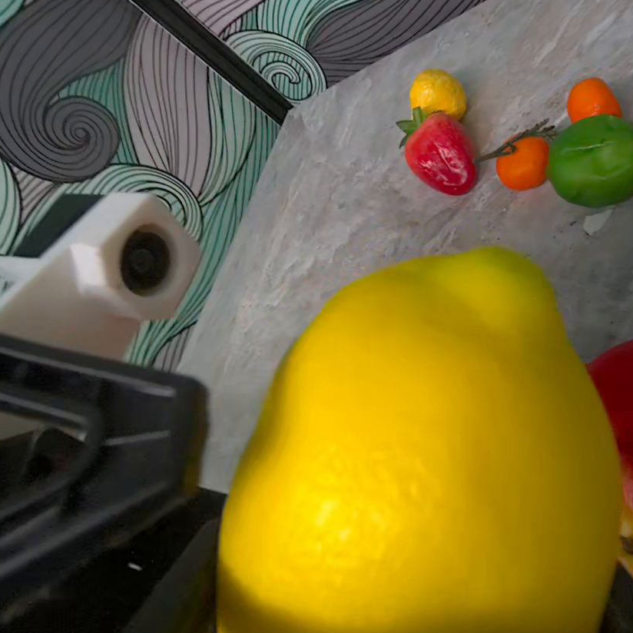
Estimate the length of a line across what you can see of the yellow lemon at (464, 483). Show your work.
Physical size ≈ 5.7 cm
Opposite edges: (233, 483), (621, 483)
Apparent size = 621 - 233 = 388 px
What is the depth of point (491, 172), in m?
0.444
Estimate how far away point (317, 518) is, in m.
0.067
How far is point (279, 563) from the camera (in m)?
0.068
